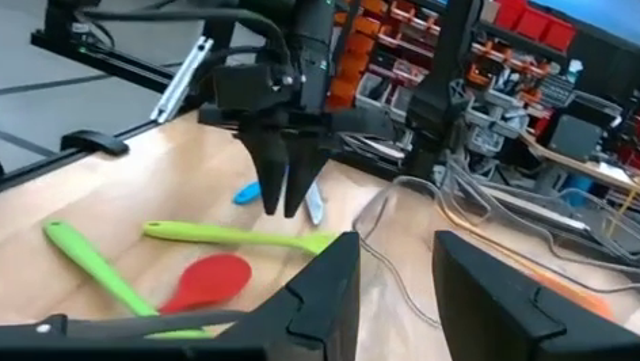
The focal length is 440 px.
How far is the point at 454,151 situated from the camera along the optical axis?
66.9 cm

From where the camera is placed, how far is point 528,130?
2289mm

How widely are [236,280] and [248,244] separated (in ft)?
0.23

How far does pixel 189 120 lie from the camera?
642mm

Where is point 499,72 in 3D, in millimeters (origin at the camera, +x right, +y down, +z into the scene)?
(896, -537, 2098)

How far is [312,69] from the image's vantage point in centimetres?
37.6

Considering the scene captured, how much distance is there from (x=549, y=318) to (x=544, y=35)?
233.8cm

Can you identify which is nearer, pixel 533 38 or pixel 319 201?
pixel 319 201

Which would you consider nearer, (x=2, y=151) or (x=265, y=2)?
(x=265, y=2)

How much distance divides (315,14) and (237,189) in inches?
8.36

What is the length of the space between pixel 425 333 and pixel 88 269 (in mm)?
263

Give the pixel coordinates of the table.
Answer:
(285,277)

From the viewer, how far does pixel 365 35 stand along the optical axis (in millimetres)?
2509

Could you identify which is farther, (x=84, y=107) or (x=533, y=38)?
(x=84, y=107)

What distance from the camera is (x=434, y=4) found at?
209.0 centimetres

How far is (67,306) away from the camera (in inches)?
11.12

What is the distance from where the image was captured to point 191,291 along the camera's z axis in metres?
0.31

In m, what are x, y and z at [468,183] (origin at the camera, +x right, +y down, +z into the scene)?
(0.242, 0.005, 0.693)
